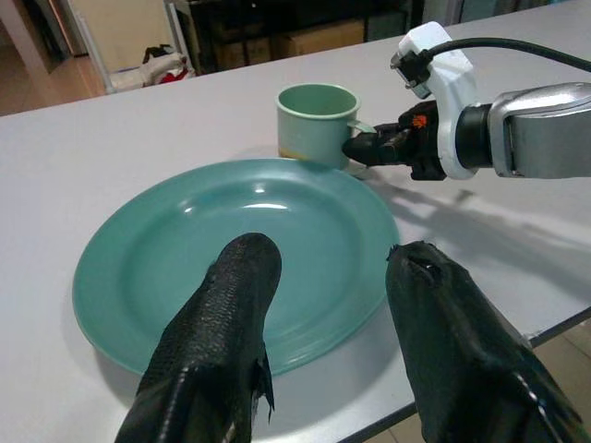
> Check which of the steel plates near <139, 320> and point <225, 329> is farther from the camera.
No steel plates in view.
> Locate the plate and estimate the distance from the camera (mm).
<208, 226>, 322 millimeters
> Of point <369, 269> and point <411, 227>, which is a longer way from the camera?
Point <411, 227>.
